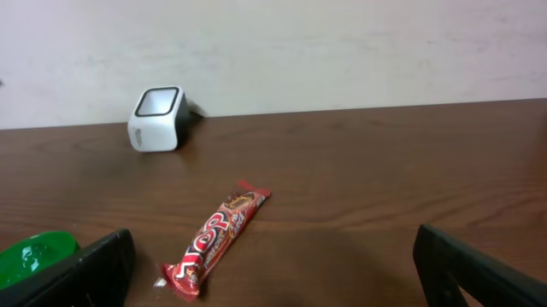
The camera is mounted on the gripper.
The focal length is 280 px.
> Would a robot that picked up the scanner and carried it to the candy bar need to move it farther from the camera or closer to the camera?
Closer
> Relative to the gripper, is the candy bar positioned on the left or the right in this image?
Left
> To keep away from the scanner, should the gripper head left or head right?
Right
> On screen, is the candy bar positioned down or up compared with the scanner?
Down
